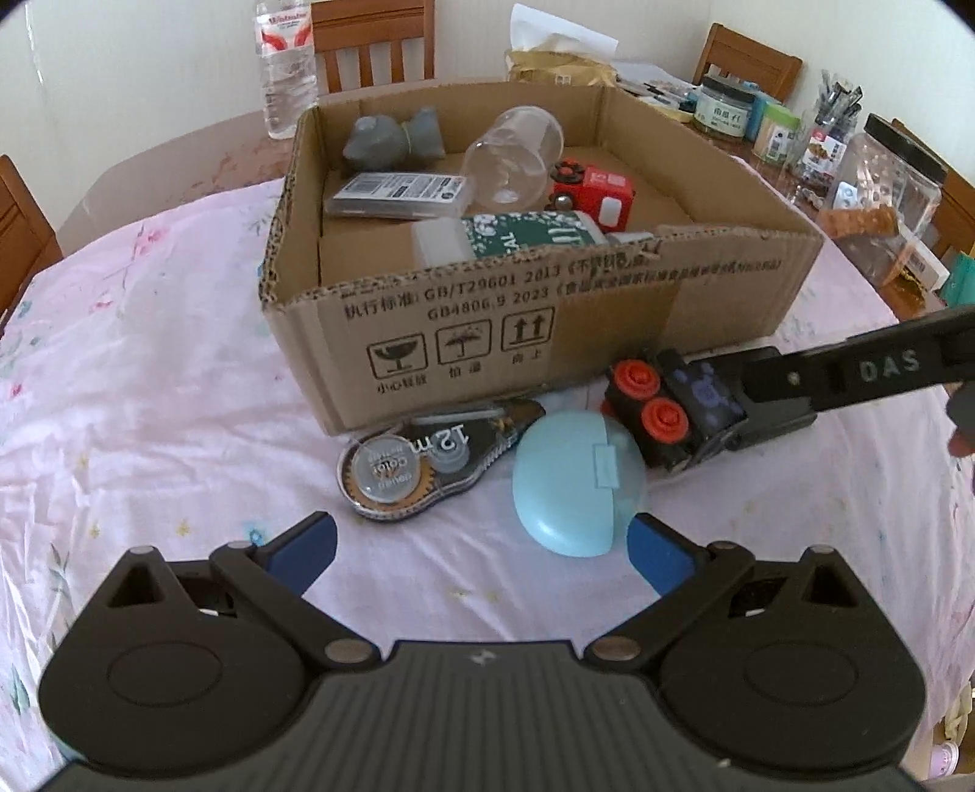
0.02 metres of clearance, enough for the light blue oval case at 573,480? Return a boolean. False
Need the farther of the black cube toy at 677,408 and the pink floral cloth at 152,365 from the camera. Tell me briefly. The pink floral cloth is the farther one.
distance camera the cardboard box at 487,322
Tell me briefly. 0.155 metres, roughly.
